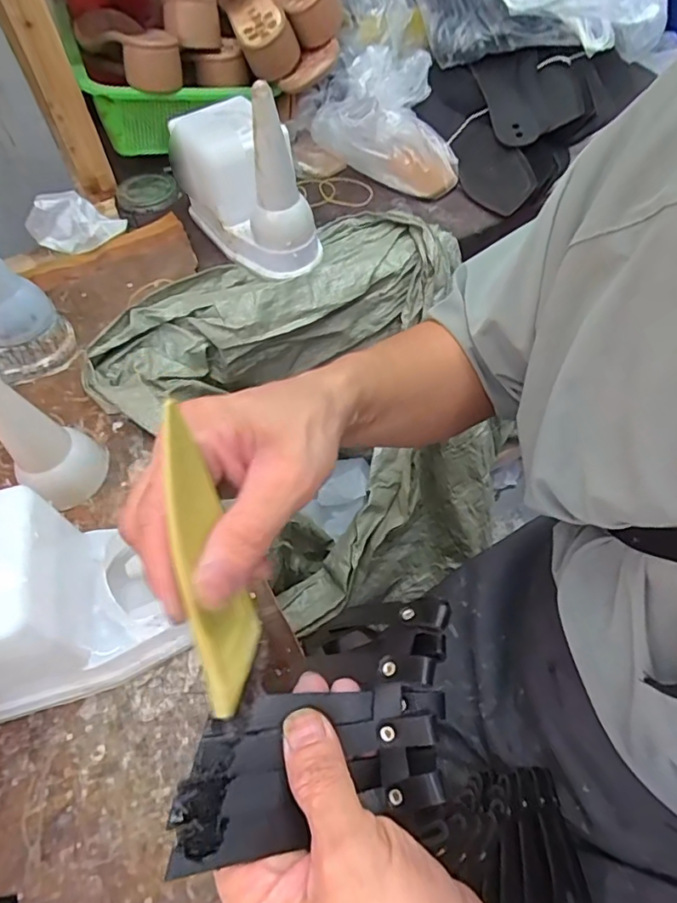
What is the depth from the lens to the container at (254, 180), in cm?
58.5
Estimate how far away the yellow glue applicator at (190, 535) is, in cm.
21.4
